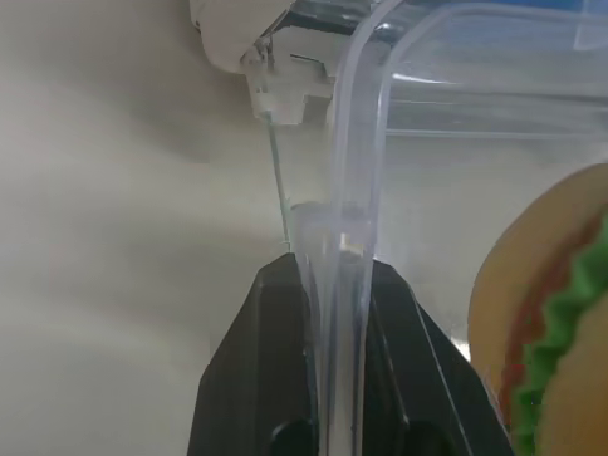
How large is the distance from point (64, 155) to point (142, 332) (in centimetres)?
6.2

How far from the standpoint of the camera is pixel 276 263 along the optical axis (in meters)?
0.08

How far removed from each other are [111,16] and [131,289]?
9.6 centimetres

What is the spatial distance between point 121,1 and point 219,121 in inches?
2.15

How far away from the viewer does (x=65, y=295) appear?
0.15 meters

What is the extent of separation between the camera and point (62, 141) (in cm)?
15.7

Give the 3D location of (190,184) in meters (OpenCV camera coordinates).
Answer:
(-0.039, -0.015, 0.171)

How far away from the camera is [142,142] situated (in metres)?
0.17

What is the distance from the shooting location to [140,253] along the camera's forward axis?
160mm

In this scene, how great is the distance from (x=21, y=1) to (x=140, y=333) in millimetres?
116

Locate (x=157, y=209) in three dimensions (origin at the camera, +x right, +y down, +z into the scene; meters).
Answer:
(-0.049, -0.006, 0.165)

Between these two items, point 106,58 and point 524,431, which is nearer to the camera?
point 524,431

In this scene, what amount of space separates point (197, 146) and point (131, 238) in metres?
0.04

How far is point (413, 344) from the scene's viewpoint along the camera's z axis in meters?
0.07

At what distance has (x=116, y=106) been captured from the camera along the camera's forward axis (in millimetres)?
166

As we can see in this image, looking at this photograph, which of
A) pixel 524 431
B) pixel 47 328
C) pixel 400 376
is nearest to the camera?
pixel 400 376

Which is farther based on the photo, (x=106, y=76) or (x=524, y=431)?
(x=106, y=76)

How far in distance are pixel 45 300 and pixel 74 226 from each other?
0.079 feet

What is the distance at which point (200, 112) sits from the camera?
0.18m

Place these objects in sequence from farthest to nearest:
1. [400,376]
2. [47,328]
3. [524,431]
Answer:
[47,328] > [524,431] > [400,376]

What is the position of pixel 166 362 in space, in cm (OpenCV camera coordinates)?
(-4.4, 4.3, 15.6)

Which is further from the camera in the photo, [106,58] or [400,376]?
[106,58]

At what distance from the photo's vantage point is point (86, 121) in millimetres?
161
